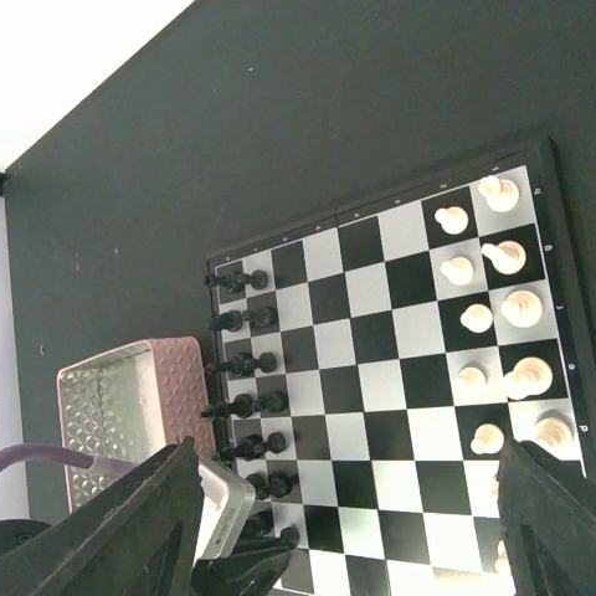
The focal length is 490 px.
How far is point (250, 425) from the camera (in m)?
0.38
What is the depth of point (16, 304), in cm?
67.6
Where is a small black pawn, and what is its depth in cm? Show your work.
Pixel: (261, 317)
Edges: (242, 317), (276, 317)
Apparent span = 276 − 242 = 34 px
True span ≈ 2.5 cm
Depth = focal length × true span / apparent span = 490 × 2.5 / 34 = 36.0 cm
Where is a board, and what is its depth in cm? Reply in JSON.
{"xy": [391, 508], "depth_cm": 30.8}
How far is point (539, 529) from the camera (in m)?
0.08
